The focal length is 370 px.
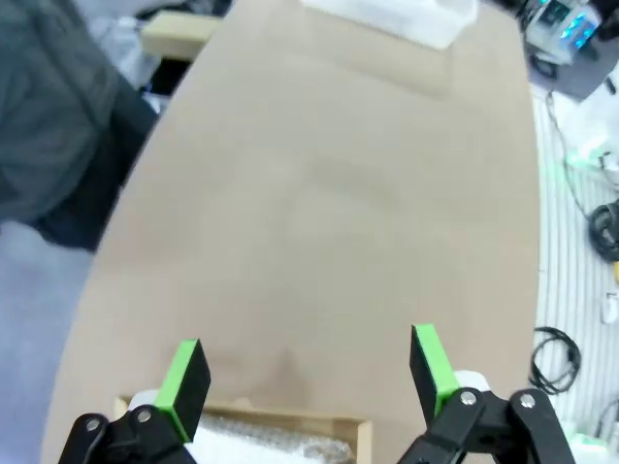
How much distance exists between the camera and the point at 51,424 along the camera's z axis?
1.114 feet

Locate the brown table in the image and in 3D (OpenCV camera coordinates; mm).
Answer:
(332, 211), at (30, -26, 479)

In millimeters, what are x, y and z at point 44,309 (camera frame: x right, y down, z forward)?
(-1026, 300, 1179)

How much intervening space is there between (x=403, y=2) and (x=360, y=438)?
2.030 feet

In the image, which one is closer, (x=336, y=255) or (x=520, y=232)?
(x=336, y=255)

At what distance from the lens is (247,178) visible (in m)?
0.479

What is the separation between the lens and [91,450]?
75 millimetres

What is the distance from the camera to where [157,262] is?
0.428 m

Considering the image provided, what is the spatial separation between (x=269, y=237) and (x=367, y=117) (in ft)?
0.782

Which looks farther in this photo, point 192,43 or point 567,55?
point 567,55

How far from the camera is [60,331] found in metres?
1.165

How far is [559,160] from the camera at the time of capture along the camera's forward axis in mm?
760

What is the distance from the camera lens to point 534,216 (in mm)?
525

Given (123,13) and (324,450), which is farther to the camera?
(123,13)

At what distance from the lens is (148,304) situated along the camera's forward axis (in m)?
0.410

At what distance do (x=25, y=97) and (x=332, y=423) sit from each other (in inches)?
22.30

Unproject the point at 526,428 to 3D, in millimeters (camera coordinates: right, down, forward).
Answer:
(56, 51, 76)

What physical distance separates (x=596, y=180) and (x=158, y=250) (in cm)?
98.4
